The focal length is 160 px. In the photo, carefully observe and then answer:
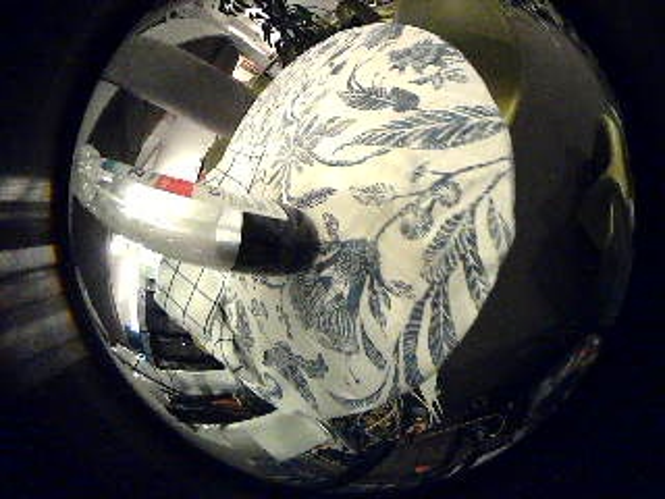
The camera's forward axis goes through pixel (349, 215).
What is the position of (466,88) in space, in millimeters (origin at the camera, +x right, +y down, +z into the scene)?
(82, -89, 79)

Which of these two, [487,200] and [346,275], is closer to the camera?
[487,200]

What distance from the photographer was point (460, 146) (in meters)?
0.076

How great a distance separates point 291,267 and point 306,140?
0.447 feet

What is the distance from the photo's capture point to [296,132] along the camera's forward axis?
18.7cm

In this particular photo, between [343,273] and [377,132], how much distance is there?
10.5 centimetres

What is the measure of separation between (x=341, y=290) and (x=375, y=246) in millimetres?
37

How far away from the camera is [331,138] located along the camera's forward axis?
5.52 inches

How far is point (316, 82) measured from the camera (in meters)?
0.209

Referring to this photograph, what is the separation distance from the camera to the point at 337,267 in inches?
3.97

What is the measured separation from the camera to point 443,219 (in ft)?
0.243

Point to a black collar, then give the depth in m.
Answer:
(273,242), 0.080 m

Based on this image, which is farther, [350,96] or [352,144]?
[350,96]

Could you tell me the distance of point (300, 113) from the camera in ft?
0.653

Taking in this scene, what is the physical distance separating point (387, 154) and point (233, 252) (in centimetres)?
10.7

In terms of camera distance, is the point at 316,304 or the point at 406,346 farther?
the point at 316,304

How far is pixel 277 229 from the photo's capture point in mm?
84

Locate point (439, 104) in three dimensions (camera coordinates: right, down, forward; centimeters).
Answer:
(6.0, -7.4, 8.9)
